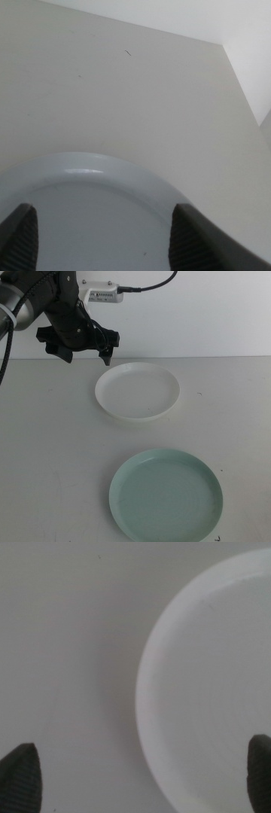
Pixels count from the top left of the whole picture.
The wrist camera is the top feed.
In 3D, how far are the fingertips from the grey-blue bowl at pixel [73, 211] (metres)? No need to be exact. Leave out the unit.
0.15
